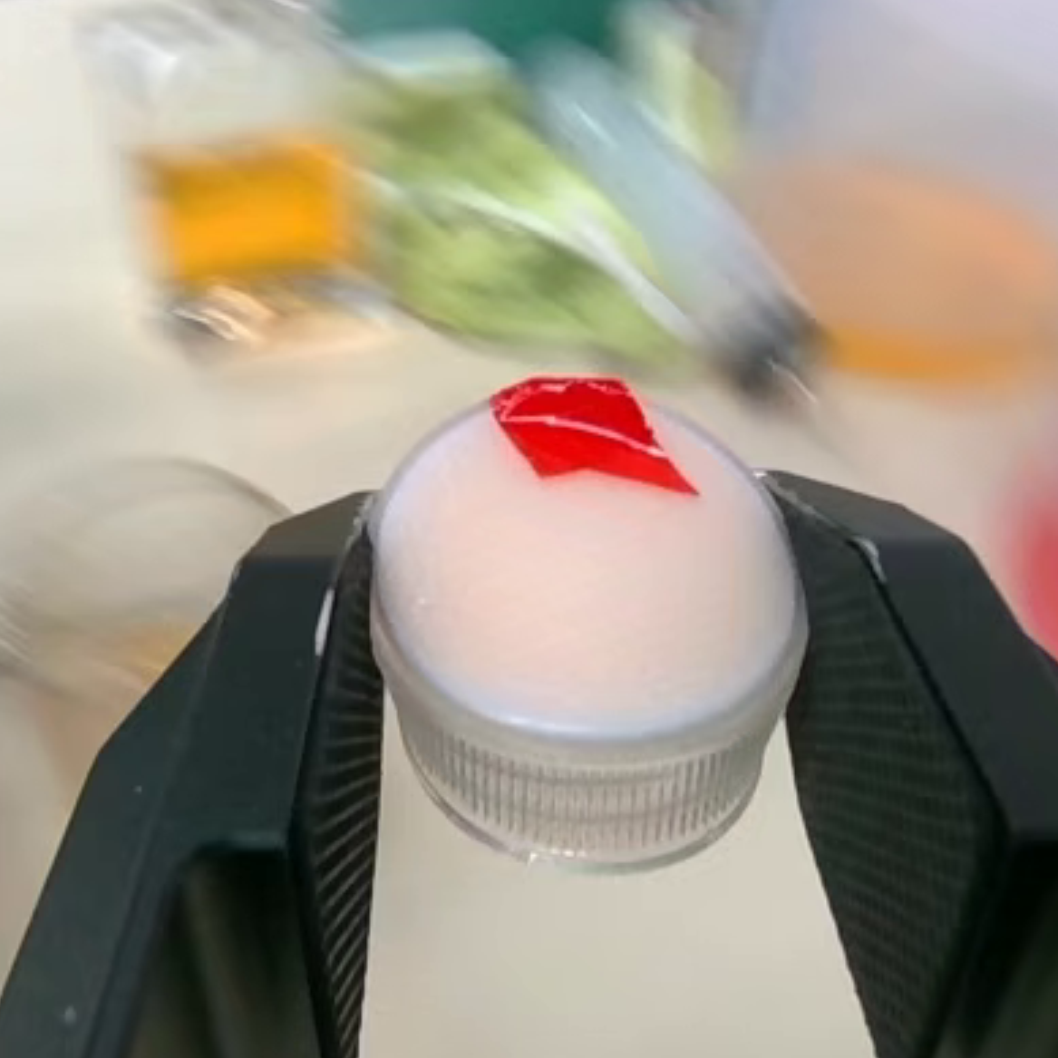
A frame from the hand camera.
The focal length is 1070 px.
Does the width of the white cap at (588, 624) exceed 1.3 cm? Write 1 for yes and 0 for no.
1

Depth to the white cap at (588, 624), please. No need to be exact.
8 cm

